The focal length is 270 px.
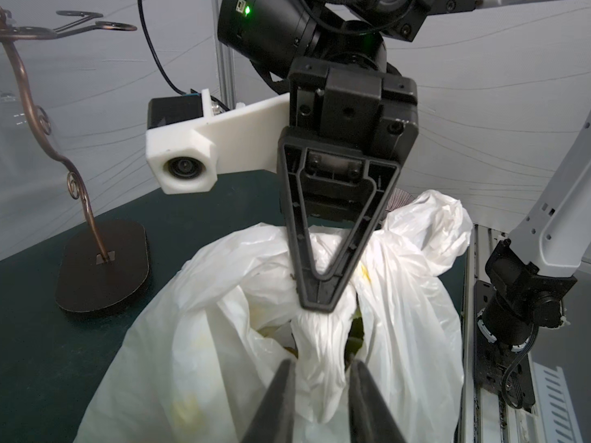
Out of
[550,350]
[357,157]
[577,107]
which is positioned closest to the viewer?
[357,157]

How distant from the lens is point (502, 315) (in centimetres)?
35.4

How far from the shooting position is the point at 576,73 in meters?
0.425

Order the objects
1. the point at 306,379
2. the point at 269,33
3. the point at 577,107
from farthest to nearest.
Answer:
the point at 577,107 → the point at 269,33 → the point at 306,379

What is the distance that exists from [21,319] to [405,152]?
0.535 meters

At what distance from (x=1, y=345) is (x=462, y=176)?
2.695ft

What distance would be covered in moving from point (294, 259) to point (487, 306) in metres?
0.402

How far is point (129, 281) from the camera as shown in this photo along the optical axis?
448 millimetres

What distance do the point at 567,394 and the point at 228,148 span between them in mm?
496

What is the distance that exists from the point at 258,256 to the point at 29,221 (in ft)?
1.976

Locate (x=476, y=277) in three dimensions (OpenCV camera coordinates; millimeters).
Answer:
(348, 100, 493)

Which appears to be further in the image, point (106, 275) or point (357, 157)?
point (106, 275)

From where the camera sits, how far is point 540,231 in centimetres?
27.6

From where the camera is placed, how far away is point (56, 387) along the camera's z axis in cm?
34.4

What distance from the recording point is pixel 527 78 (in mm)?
462

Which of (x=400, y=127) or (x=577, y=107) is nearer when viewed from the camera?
(x=400, y=127)

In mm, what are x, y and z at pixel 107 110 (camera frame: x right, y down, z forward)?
(-369, -206, 583)

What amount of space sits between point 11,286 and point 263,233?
20.81 inches

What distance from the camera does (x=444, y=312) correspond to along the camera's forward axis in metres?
0.125

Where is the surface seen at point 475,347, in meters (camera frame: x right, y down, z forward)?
(0.262, 0.171, 0.371)

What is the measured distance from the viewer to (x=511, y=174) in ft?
1.784

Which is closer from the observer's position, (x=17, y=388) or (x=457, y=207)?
(x=457, y=207)

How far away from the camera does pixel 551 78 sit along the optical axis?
1.459 feet
